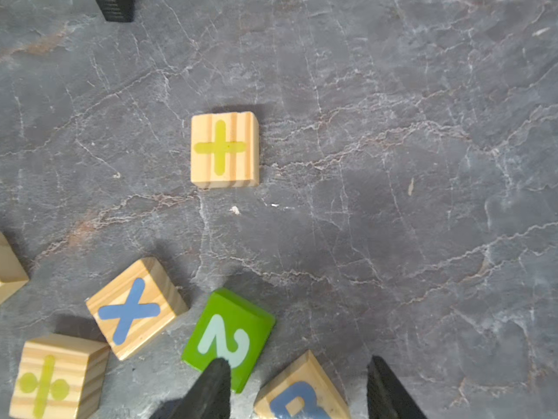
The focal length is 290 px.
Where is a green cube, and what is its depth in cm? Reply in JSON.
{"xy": [231, 333], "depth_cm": 12.2}
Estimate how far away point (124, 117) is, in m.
0.152
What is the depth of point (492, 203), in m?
0.139
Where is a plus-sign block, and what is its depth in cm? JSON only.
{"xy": [223, 134], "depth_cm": 13.3}
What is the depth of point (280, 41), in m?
0.153
